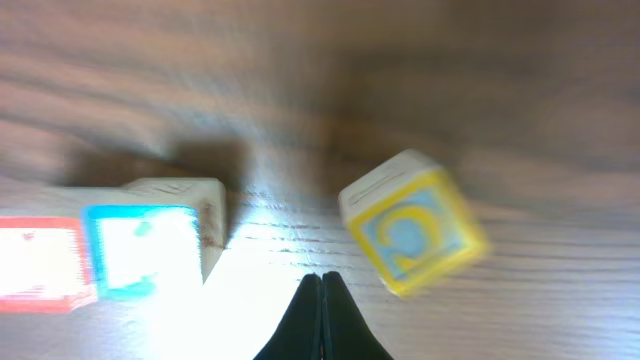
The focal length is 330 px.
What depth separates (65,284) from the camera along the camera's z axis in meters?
0.095

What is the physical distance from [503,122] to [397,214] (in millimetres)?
59

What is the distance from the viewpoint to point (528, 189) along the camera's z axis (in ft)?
0.394

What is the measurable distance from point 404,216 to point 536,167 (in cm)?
6.5

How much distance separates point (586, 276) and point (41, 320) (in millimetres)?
224

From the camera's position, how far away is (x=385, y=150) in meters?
0.117

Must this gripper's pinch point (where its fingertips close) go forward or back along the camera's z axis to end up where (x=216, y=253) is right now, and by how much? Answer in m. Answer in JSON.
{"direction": "forward", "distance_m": 0.022}

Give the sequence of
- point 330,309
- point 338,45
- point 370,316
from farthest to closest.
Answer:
point 370,316 > point 338,45 > point 330,309

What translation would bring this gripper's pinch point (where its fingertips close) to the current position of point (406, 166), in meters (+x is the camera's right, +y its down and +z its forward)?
(0.027, -0.039, 0.004)

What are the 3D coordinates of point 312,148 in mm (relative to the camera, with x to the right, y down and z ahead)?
(-2, -11, 117)

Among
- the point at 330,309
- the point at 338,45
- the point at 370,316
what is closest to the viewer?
the point at 330,309

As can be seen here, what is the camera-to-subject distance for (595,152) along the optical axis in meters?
0.117

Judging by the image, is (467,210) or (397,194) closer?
(397,194)

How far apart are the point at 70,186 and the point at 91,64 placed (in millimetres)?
46

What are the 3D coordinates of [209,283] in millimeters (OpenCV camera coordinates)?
(-43, 42, 130)

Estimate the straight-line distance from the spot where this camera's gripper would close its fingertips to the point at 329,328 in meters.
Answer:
0.031

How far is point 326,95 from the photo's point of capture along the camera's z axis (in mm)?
113

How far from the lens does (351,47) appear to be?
0.109m

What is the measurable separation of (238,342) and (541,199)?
0.438ft

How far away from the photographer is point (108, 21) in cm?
10.8

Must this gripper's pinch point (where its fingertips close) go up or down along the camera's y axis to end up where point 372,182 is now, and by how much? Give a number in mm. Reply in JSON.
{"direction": "up", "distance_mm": 34}

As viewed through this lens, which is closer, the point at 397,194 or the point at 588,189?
the point at 397,194

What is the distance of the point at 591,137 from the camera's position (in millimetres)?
116

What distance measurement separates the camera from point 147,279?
9.4cm

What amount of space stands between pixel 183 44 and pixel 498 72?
10.8 cm

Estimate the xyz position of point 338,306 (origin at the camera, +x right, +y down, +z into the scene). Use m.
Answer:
(0.005, 0.029, 0.072)
